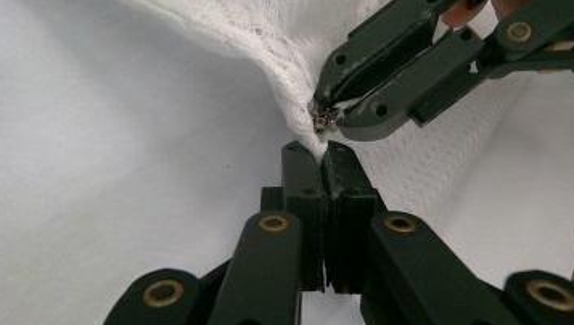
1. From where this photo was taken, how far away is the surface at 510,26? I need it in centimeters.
8.7 centimetres
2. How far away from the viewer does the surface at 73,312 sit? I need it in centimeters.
10.0 centimetres
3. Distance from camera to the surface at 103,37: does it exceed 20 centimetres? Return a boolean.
False
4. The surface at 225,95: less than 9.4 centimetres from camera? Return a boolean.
False
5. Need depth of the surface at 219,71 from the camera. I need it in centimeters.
14.3 centimetres
